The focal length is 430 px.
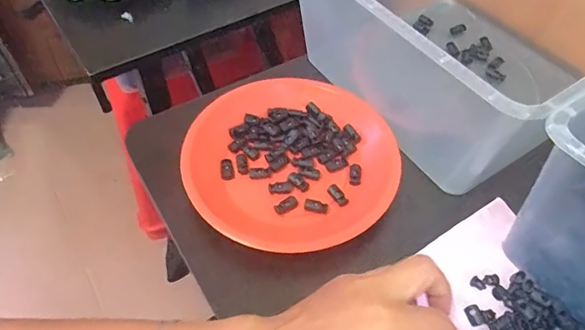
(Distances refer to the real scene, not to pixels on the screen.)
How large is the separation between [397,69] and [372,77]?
0.104 ft

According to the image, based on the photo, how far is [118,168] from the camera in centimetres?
135.6

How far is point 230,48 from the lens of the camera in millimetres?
584

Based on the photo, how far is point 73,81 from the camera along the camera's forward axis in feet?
4.82

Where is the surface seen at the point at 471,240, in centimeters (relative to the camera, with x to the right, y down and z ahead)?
(15.4, 6.5, 36.6)

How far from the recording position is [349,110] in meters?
0.43

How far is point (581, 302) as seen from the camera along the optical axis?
0.30 m

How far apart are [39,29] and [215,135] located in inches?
46.38

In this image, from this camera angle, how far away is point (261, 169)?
1.320 feet

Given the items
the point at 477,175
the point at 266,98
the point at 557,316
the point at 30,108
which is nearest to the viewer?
the point at 557,316

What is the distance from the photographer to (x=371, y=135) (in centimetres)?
41.3

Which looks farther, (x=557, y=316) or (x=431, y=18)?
(x=431, y=18)

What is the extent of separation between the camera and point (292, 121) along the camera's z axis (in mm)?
432

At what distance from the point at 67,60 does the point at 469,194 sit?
1.39m

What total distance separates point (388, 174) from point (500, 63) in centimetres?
24.5

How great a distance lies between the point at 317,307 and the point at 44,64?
4.784 feet

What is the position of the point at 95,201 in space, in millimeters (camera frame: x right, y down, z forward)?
(-637, 119, 1379)

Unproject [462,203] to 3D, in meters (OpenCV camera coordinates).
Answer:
(0.160, 0.036, 0.401)

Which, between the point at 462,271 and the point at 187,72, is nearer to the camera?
the point at 462,271

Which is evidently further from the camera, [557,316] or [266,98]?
[266,98]

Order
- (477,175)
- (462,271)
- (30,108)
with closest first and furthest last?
(462,271) → (477,175) → (30,108)

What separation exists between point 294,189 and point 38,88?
1.40 m

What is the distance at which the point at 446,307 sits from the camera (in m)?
0.29
